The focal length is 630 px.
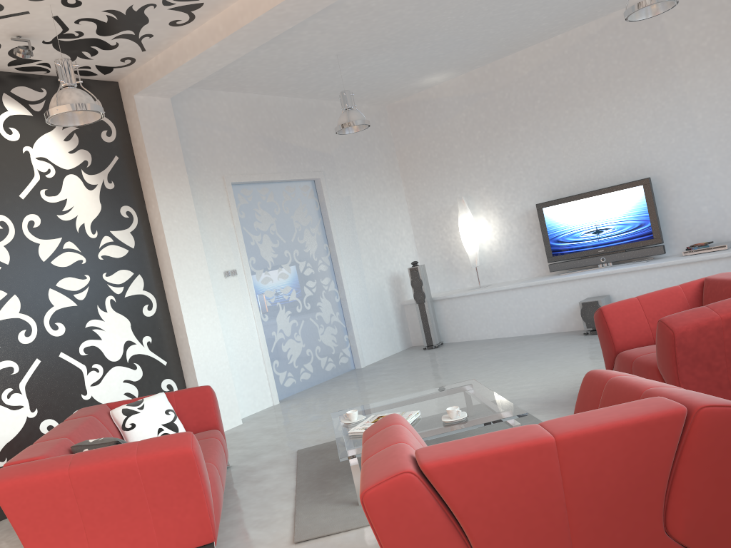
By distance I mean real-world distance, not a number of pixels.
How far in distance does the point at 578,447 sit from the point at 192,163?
5.58 metres

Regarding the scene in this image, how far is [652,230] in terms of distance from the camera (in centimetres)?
709

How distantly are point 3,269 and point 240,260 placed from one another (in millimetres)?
2382

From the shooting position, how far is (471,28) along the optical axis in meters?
6.73

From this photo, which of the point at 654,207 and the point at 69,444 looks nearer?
the point at 69,444

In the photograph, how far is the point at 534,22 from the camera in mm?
6970

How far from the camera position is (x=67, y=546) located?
9.82ft

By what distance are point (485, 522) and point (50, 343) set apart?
177 inches

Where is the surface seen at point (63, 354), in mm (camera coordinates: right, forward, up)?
(-2518, 5274, -675)

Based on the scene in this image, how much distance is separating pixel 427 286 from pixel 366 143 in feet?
7.18

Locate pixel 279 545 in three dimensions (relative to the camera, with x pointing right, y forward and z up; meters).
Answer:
(-0.44, 3.24, -1.39)

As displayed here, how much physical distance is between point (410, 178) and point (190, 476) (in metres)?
6.82

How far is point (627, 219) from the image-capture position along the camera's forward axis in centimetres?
724

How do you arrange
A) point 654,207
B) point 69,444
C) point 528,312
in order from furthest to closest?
point 528,312 → point 654,207 → point 69,444

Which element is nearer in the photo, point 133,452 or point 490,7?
point 133,452

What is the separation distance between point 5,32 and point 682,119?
653cm

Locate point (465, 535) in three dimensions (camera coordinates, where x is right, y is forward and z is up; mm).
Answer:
(297, 1876, -775)

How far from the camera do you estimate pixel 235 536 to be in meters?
3.48

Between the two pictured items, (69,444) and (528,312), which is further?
(528,312)

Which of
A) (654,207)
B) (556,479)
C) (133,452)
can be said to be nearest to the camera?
(556,479)

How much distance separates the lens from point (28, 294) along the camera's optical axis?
5.13 metres

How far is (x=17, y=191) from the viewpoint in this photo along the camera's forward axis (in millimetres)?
5194

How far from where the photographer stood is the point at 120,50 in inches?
210
